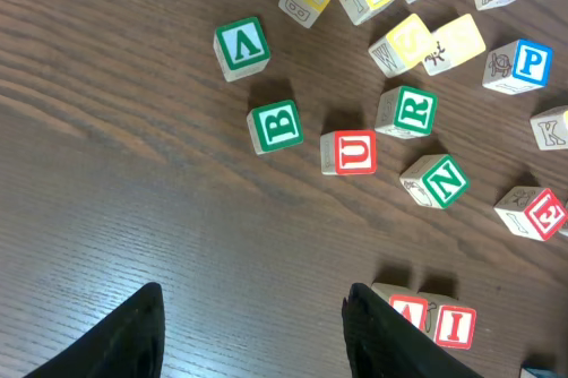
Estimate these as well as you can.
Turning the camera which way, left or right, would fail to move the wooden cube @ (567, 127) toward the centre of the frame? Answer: left
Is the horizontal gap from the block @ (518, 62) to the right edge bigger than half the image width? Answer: no
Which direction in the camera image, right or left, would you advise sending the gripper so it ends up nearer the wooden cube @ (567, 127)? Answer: right
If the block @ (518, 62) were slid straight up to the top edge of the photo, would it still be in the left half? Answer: no
